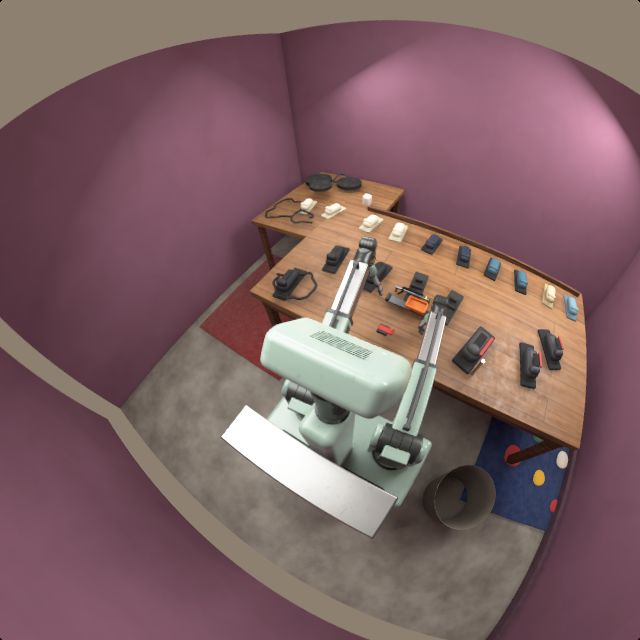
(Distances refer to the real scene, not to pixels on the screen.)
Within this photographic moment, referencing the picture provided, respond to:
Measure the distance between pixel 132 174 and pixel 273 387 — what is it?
1.87 m

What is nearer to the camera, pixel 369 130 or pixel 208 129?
pixel 208 129

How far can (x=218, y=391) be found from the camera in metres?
2.01

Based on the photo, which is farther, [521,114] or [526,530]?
[521,114]

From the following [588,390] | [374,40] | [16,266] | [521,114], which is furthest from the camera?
[588,390]

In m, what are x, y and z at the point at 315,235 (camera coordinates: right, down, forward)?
(-0.033, -0.611, 1.902)

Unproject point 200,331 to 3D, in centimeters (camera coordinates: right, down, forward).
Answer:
(-112.3, 10.8, 238.8)

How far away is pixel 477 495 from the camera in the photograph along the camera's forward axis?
4.065 feet

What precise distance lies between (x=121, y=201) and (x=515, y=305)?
8.664 ft

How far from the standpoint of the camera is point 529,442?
4.818 ft

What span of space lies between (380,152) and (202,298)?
2168mm

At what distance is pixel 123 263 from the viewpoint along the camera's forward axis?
5.192ft

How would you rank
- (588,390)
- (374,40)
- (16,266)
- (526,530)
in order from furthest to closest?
1. (588,390)
2. (374,40)
3. (526,530)
4. (16,266)

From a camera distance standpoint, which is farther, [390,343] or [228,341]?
[228,341]

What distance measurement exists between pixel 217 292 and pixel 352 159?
189.1 cm

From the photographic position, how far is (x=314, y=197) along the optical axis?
230.1 cm

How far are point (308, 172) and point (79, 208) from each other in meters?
2.35

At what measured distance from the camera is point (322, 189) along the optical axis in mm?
2160

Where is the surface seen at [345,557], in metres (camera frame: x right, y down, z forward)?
(0.159, 1.477, 1.233)

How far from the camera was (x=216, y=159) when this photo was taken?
6.118ft

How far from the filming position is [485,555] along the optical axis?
3.513 ft

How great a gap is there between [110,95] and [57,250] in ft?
3.37

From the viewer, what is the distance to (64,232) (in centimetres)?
109.2
